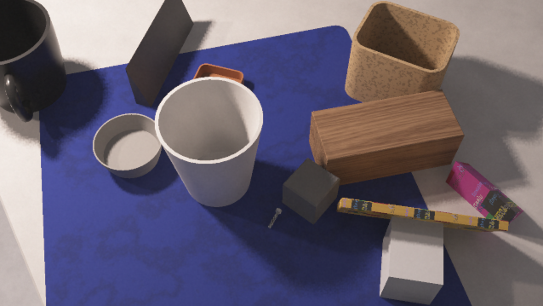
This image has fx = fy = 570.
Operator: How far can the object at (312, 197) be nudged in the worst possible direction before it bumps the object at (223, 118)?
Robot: 32 mm
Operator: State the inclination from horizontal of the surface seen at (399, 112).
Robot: 0 degrees
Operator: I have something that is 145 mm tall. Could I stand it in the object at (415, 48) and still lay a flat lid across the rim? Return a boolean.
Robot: false
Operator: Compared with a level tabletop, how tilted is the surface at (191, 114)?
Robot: 82 degrees
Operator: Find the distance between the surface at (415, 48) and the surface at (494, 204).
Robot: 194 mm
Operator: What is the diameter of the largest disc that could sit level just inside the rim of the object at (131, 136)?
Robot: 65 mm
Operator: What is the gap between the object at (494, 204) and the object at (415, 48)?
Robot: 67 mm
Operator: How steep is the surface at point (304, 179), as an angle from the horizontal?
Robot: 0 degrees
